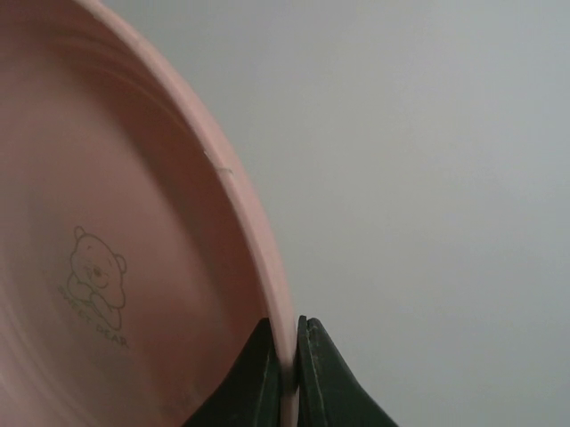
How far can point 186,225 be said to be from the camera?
0.354 ft

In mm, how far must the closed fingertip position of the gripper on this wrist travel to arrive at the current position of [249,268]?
22

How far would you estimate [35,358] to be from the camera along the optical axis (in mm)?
143

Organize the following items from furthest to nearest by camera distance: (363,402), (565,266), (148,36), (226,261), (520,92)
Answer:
(148,36), (565,266), (520,92), (226,261), (363,402)

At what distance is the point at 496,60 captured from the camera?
0.34m

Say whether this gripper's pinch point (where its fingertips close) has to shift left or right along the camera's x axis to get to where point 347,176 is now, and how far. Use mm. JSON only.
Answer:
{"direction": "right", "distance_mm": 71}

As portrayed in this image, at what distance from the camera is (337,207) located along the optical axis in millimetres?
403

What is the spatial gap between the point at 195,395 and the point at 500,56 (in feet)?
1.29

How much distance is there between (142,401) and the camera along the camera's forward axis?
128mm

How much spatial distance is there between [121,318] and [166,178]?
5.6 cm

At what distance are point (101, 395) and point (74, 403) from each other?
0.01 m

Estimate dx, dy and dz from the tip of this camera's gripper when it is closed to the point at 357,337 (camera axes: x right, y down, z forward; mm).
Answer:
(91, 120, 336)

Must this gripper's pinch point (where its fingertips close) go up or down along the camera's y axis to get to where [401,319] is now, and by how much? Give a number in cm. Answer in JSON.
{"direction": "down", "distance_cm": 9.3}

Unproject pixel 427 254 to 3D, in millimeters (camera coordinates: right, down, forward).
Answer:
(163, 47, 393)

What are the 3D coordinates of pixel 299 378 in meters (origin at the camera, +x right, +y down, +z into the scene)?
(0.004, 0.036, 0.076)

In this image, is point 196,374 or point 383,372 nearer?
point 196,374

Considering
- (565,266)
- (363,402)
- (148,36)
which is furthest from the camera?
(148,36)

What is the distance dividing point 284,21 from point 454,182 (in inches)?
9.95

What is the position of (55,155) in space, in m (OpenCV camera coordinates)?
(-0.079, -0.020, 0.120)

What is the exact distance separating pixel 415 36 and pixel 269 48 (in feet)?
0.50

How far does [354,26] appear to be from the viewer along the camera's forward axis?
36.0 cm

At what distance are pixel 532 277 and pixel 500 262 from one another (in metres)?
0.04

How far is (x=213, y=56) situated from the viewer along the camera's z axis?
39.7cm

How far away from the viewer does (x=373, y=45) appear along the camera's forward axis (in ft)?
1.18

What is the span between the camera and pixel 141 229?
0.11 m

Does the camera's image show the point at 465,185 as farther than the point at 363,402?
Yes

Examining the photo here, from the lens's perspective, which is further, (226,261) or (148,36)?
(148,36)
